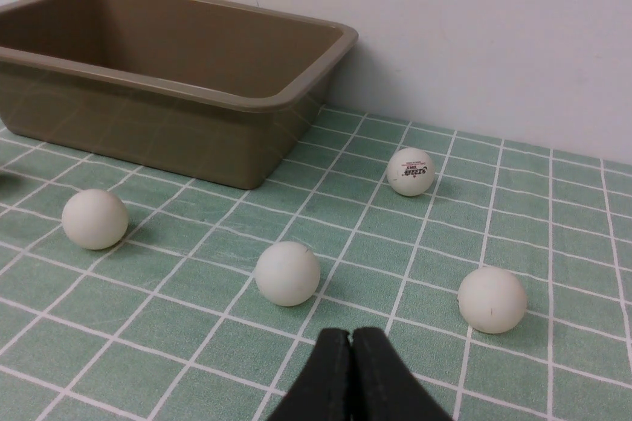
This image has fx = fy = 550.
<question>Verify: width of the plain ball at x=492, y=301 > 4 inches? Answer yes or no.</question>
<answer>no</answer>
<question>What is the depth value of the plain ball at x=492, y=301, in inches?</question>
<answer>12.7</answer>
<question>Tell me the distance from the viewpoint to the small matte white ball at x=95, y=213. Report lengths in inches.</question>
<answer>14.0</answer>
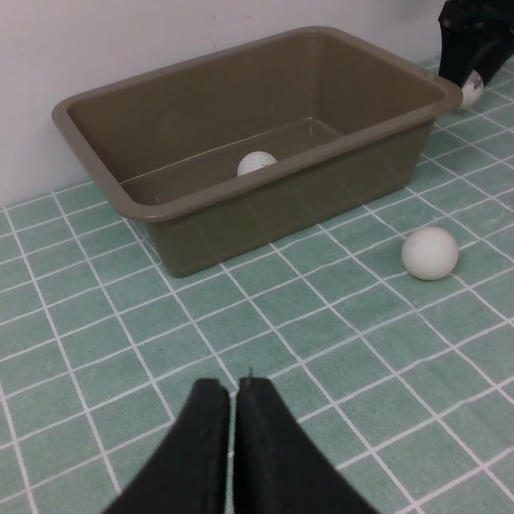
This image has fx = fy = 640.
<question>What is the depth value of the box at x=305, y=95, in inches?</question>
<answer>27.5</answer>
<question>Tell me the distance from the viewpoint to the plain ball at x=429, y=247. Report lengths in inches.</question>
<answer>18.8</answer>
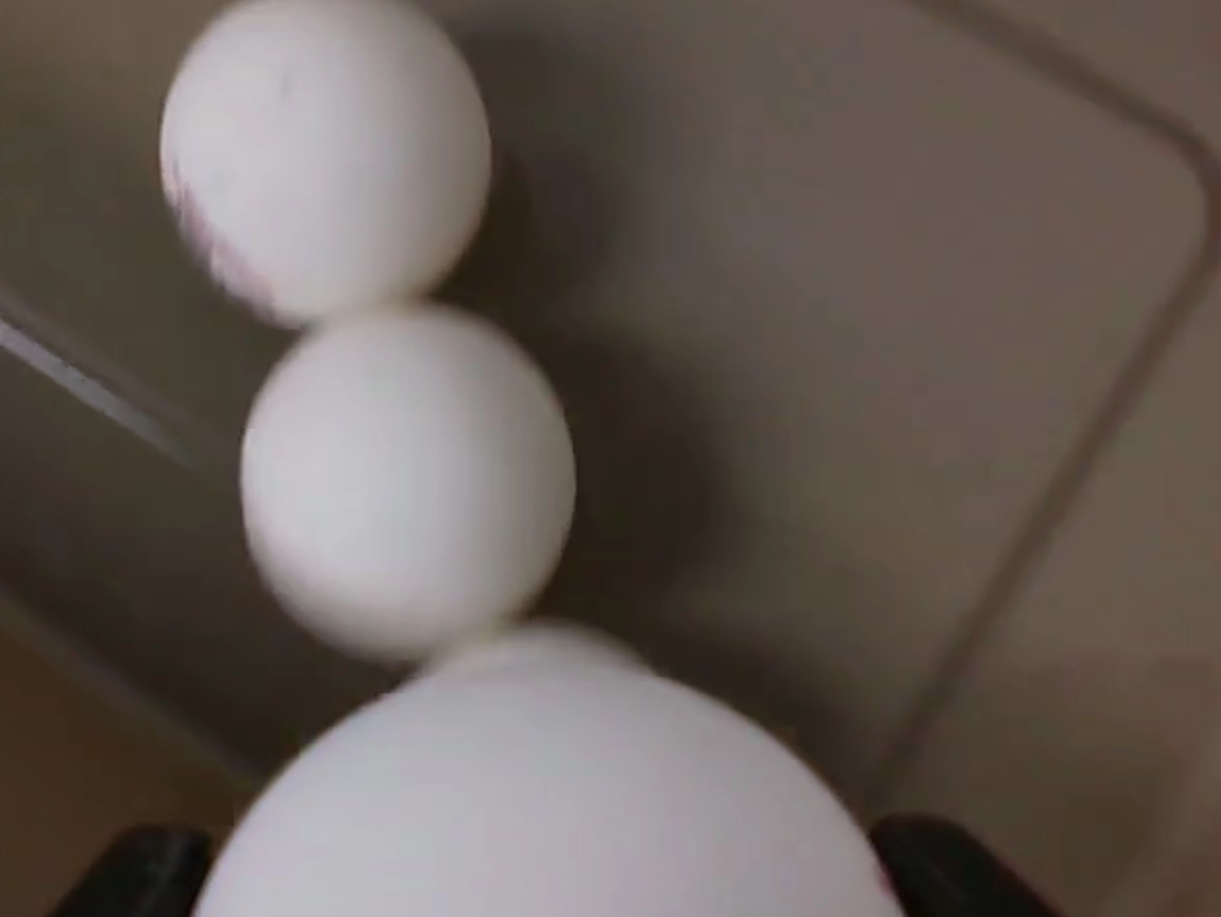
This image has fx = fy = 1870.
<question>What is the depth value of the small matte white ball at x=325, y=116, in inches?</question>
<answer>8.4</answer>
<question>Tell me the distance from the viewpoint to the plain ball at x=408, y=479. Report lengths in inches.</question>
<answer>8.1</answer>
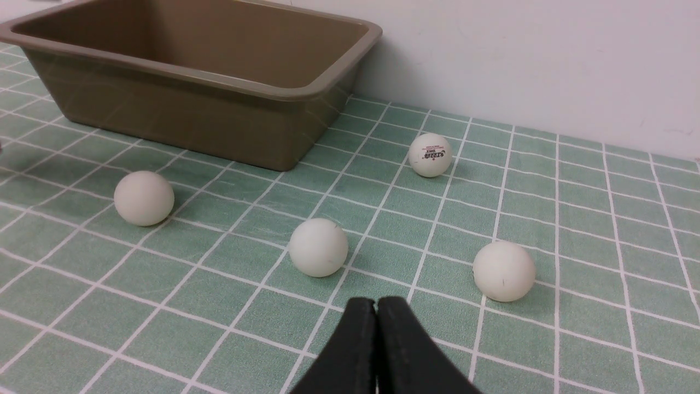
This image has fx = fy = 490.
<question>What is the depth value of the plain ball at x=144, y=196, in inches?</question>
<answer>14.0</answer>
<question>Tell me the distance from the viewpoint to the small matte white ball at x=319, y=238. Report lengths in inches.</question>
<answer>12.9</answer>
